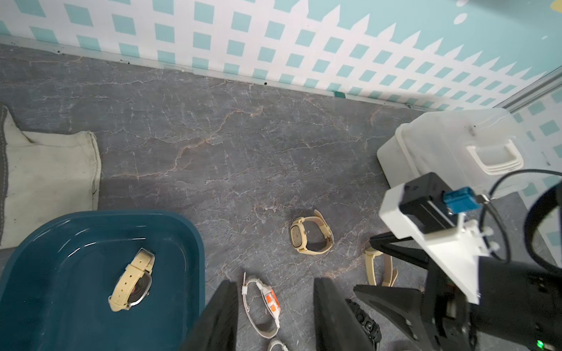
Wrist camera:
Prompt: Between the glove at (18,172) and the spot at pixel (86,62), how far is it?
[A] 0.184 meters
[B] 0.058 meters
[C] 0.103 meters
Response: [A] 0.184 meters

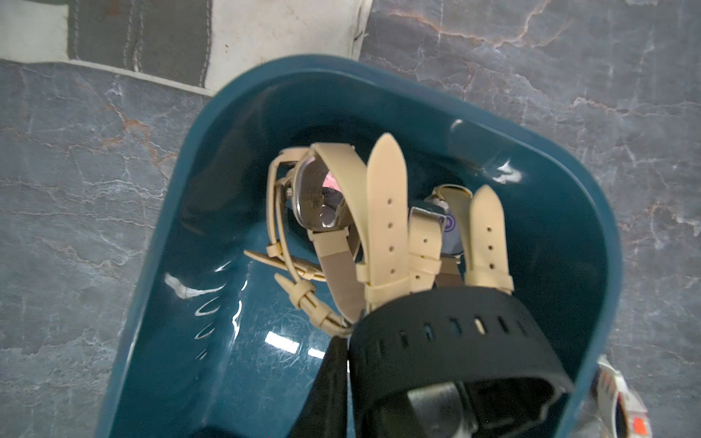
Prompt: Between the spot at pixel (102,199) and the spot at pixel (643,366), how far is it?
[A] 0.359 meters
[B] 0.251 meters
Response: [A] 0.359 meters

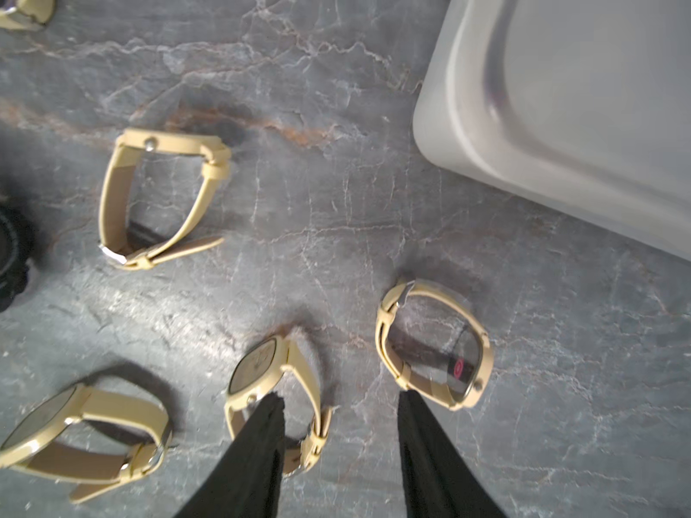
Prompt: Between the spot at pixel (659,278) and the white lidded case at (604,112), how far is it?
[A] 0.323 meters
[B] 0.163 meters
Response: [B] 0.163 meters

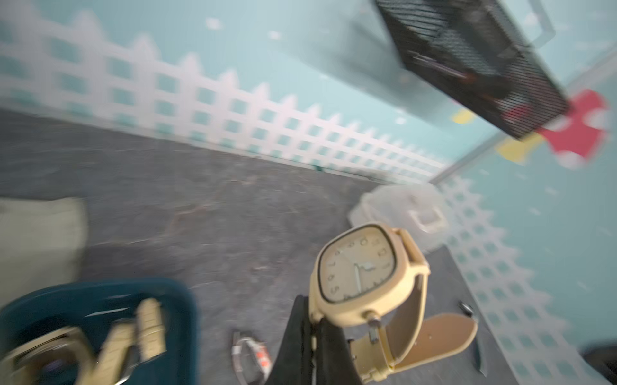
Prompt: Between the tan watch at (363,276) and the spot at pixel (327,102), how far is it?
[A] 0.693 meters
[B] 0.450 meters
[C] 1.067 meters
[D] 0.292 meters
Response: [B] 0.450 meters

